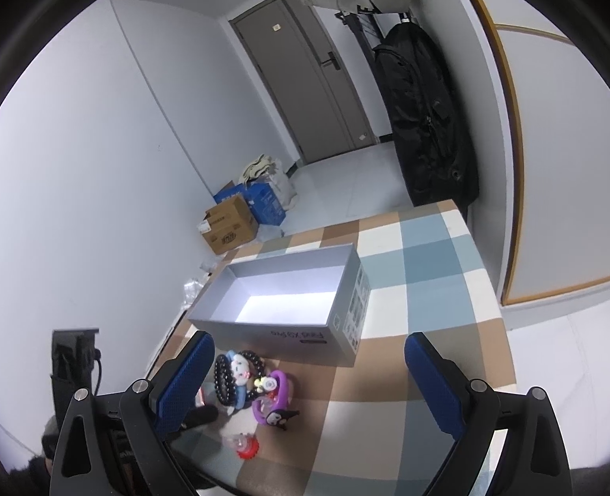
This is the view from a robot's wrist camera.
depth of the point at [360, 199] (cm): 143
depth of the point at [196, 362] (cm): 8
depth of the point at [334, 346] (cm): 17
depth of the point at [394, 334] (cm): 20
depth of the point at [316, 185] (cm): 196
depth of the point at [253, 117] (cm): 204
